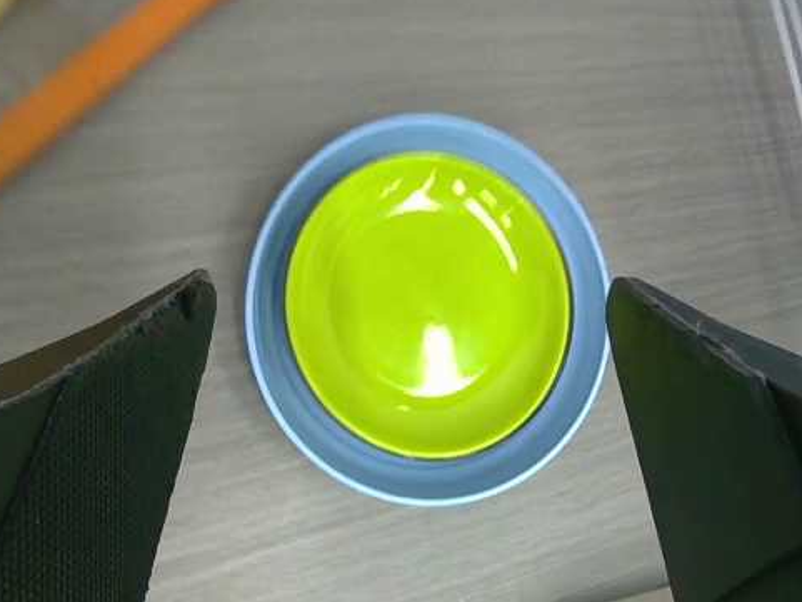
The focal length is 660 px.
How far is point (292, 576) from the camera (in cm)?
30.7
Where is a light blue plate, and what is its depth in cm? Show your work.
Position in the image: (421, 482)
Edge pixels: (422, 114), (431, 505)
Size in pixels = sqrt((431 - 422)^2 + (505 - 114)^2) = 391 px
Physical size: about 19.8 cm
Depth = focal length * physical size / size in pixels = 660 * 19.8 / 391 = 33.4 cm
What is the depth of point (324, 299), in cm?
31.7
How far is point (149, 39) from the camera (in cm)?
31.9
